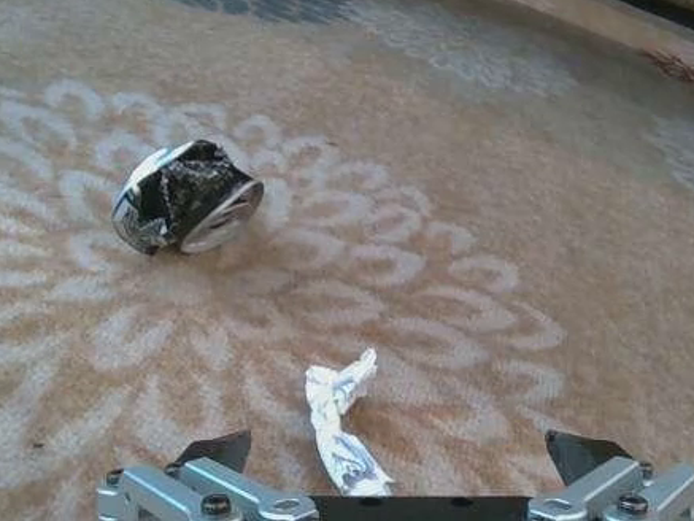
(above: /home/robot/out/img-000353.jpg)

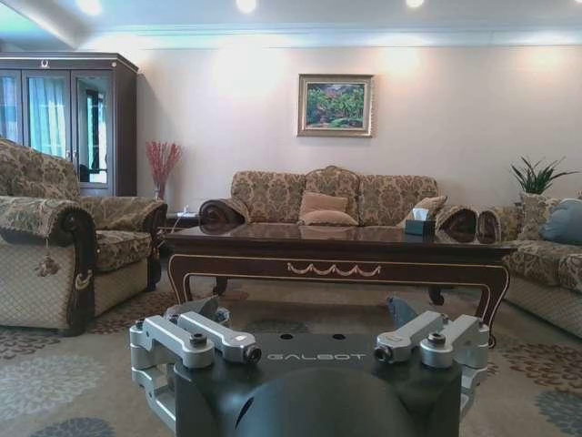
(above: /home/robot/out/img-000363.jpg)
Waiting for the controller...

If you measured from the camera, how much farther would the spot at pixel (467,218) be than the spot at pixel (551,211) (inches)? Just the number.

19.1

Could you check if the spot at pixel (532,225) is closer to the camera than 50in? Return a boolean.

False

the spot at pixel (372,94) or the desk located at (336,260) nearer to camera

desk located at (336,260)

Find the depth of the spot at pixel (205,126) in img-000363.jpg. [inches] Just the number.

154.2

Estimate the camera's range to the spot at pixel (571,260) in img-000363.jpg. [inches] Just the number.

70.1

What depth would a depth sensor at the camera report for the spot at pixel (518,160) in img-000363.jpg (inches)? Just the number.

143.8

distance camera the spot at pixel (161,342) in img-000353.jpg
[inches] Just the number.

11.3

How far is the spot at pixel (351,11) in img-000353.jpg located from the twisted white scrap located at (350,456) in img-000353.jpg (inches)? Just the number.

27.4

